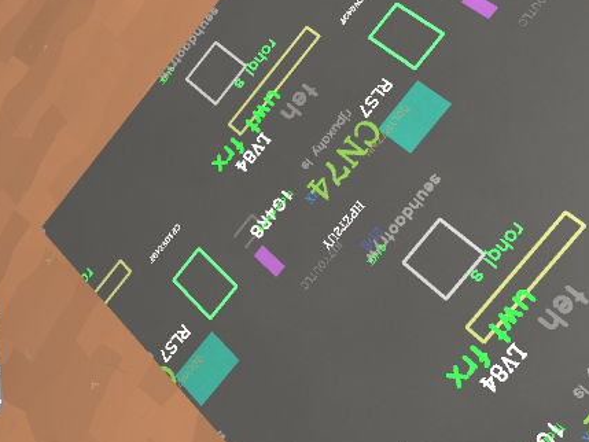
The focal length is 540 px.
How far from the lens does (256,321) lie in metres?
0.124

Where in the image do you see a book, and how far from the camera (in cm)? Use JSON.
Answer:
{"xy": [460, 239], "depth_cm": 11.0}

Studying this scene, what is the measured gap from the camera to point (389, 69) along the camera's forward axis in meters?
0.123

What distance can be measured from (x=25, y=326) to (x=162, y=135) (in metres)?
0.070

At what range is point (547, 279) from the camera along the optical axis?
0.103m

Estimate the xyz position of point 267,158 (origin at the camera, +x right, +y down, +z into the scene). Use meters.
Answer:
(-0.006, -0.015, 0.130)

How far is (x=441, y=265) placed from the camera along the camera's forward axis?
0.111 m

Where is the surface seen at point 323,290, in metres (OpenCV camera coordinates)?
(0.006, 0.015, 0.119)

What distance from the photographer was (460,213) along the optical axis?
0.111m

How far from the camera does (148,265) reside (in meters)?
0.137

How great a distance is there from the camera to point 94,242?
0.145m

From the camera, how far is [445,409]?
0.346 feet
